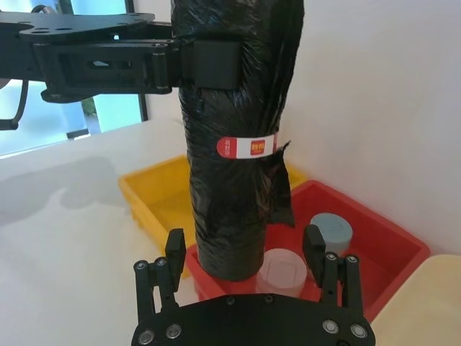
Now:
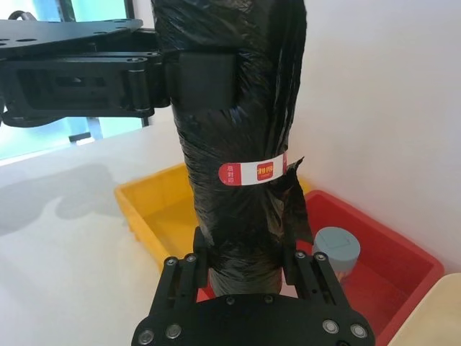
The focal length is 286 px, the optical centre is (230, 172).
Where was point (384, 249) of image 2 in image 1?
[375, 234]
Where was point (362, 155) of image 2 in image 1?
[354, 145]
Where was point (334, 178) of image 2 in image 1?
[328, 168]
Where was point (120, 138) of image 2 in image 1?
[121, 131]
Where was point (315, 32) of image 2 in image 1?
[310, 27]
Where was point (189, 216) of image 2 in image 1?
[189, 205]
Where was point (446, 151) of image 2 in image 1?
[431, 140]
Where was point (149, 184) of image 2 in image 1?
[151, 175]
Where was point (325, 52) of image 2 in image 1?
[319, 47]
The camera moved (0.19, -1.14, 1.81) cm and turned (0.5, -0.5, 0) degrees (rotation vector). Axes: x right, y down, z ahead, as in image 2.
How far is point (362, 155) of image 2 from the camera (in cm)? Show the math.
In image 1: (354, 145)
Lens distortion: small
With the camera's turn undone = (354, 145) rotated by (-0.5, 0.5, 0) degrees = (357, 147)
Disparity in y = 147 − 155 = -8 px, too small to triangulate
Depth ≈ 36.9 cm
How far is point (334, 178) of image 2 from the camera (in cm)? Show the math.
In image 1: (328, 168)
Lens distortion: small
With the camera's turn undone = (328, 168) rotated by (-0.5, 0.5, 0) degrees = (331, 170)
Disparity in y = 170 − 178 = -8 px, too small to triangulate
Depth ≈ 41.5 cm
